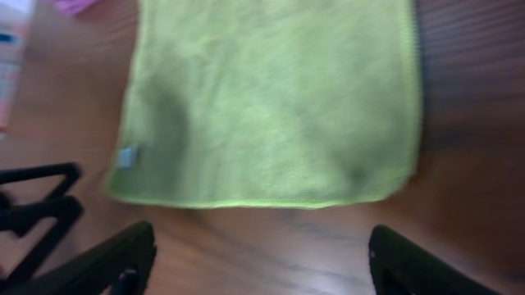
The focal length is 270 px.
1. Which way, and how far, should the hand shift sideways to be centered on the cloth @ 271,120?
Relative to the jaws, the side-to-side position of the cloth @ 271,120 is 0.7cm right.
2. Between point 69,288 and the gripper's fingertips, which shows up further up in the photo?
The gripper's fingertips are further up in the photo.
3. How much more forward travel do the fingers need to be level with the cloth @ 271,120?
The forward offset of the cloth @ 271,120 from the gripper's fingertips along the gripper's pointing direction is 11.1cm.
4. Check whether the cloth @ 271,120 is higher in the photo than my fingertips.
Yes.
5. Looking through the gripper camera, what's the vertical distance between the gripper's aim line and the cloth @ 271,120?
The TCP, moving up or down in the tool frame to center on the cloth @ 271,120, needs to go 0.9cm up.
